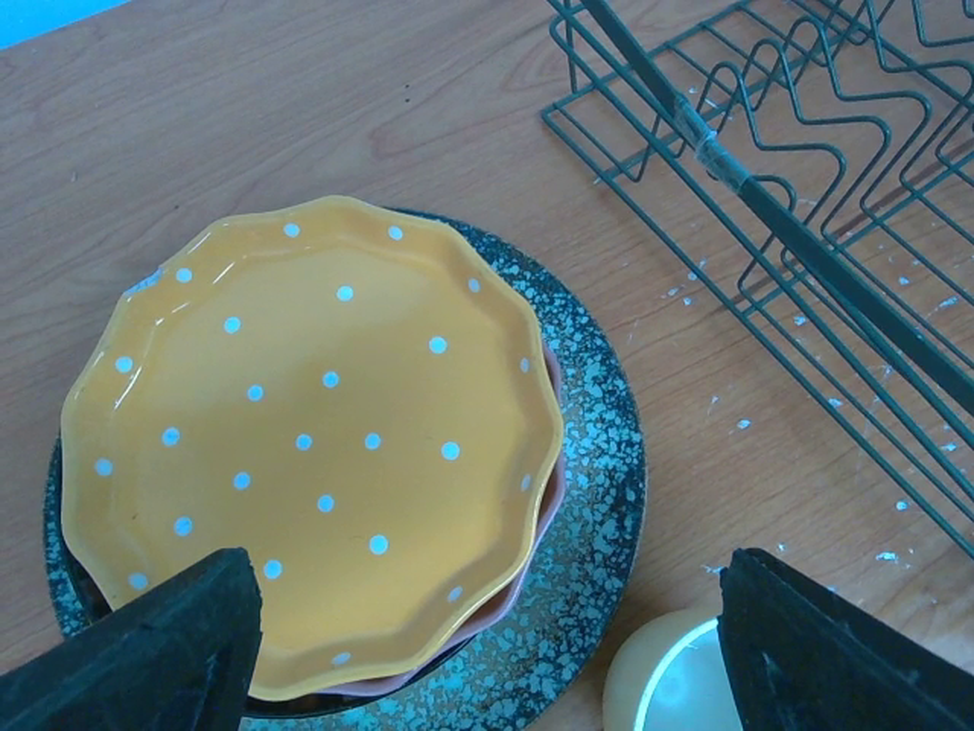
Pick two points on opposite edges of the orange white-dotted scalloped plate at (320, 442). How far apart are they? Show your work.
Physical span ≈ 19.6 cm
Opposite edges: (115, 313), (523, 570)
Span in the image = √((523 - 115)² + (570 - 313)²) = 482 px
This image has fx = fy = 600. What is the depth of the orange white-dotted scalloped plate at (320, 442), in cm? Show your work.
Distance from the camera = focal length × physical span / span in the image = 600 × 19.6 / 482 = 24.4 cm
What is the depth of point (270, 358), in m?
0.254
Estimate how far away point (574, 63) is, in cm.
37.8
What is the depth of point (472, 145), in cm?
36.0
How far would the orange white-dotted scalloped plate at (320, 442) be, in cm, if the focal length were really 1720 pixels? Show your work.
Distance from the camera = focal length × physical span / span in the image = 1720 × 19.6 / 482 = 69.9 cm
